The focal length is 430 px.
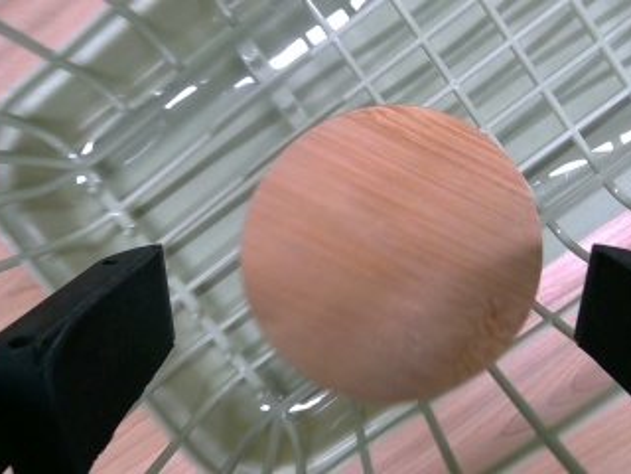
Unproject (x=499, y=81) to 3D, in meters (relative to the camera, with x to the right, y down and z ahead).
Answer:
(0.085, -0.072, 0.194)

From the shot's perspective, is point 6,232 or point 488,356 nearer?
point 488,356

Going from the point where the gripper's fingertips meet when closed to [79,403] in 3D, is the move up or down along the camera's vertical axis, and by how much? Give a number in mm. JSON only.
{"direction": "down", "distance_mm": 18}

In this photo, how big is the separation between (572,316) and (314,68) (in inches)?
7.23

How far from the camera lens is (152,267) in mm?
87

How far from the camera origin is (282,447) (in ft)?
0.67

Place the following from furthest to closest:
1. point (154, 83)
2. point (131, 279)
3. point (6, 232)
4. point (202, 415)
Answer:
point (202, 415)
point (154, 83)
point (6, 232)
point (131, 279)

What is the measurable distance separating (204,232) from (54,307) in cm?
14.1

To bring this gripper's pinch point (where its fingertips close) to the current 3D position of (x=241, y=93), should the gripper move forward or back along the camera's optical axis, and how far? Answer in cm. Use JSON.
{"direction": "forward", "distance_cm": 8.4}

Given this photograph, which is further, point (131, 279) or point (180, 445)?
point (180, 445)

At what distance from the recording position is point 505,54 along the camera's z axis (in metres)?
0.19

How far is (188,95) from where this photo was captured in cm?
19.6

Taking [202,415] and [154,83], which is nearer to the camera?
[154,83]

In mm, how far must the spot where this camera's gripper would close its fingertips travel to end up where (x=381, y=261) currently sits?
15

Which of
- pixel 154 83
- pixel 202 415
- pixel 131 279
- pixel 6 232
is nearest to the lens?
pixel 131 279

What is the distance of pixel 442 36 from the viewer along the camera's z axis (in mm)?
190

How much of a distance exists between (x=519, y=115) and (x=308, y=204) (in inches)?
5.85

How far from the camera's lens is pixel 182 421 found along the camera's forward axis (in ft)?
0.72

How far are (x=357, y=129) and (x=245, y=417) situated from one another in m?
0.17

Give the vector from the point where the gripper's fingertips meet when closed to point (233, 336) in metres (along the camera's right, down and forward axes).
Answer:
(-0.054, 0.042, 0.099)

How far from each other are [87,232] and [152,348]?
130mm

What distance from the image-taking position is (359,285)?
9.7 cm

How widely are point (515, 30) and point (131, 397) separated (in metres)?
0.21

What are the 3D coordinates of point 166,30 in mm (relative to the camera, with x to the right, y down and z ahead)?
(-64, -89, 185)

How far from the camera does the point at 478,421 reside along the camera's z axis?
0.23m

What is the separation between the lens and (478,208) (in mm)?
95

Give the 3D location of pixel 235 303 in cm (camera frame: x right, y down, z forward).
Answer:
(-3.9, 3.2, 21.0)
